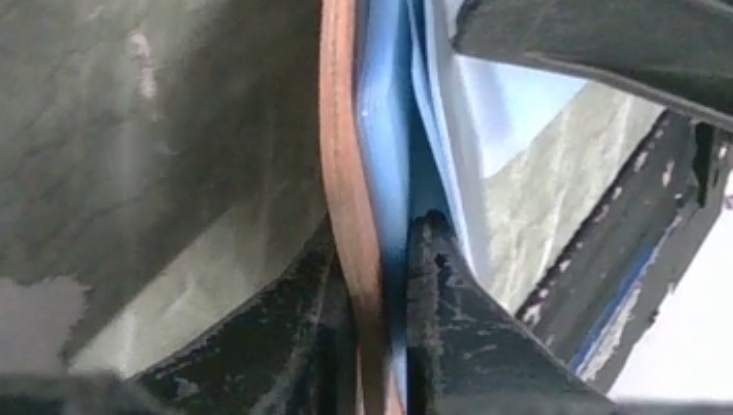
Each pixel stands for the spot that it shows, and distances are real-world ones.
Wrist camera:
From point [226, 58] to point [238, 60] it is 0.3 cm.
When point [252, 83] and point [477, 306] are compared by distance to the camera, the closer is point [477, 306].
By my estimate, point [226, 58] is 14.1 cm from the camera.
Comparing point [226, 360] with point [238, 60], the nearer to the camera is point [226, 360].
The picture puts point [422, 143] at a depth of 13.9 cm.
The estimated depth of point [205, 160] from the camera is 14.6 cm.
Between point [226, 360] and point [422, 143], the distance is 6.2 cm.
